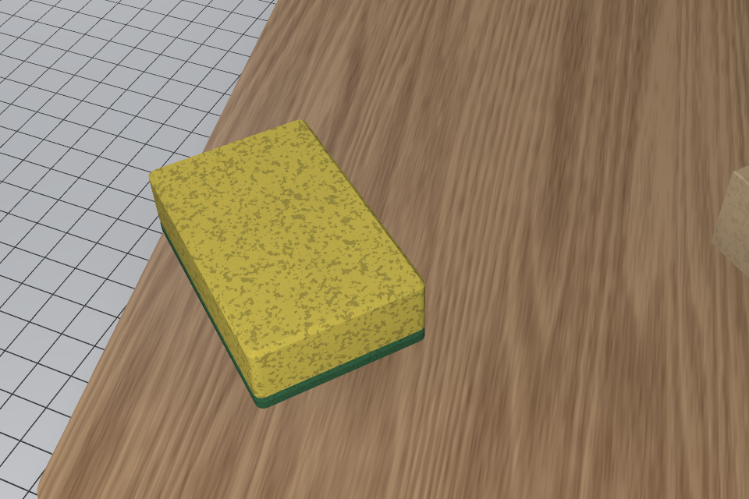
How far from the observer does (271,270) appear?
0.401 m

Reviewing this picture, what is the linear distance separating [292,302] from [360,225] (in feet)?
0.154

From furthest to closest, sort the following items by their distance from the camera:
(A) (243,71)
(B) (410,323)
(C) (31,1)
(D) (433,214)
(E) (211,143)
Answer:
(C) (31,1) → (A) (243,71) → (E) (211,143) → (D) (433,214) → (B) (410,323)

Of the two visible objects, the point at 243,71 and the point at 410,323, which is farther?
the point at 243,71

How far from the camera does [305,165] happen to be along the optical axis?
442mm

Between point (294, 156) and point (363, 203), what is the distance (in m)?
0.042

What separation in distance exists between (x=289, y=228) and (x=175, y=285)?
0.063 metres

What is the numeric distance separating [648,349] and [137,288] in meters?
0.214

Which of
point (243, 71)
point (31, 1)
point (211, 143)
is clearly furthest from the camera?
point (31, 1)

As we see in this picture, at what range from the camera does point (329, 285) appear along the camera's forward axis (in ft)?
1.296

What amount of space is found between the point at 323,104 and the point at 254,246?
0.450 ft

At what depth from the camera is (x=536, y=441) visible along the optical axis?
1.266 feet

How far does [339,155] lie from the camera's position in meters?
0.498

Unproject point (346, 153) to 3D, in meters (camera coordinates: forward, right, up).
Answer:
(0.499, -0.013, 0.046)

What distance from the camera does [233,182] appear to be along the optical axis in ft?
1.429

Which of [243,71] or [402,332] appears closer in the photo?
[402,332]

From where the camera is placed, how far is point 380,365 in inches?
16.21

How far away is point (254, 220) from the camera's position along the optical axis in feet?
1.378

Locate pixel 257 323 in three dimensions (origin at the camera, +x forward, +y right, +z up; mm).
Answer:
(383, -43, -28)

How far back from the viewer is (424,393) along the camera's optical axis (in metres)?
0.402

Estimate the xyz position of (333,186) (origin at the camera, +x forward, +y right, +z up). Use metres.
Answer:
(0.432, -0.017, 0.026)

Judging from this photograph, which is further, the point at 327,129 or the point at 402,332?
the point at 327,129

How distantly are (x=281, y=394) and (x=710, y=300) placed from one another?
18.1cm
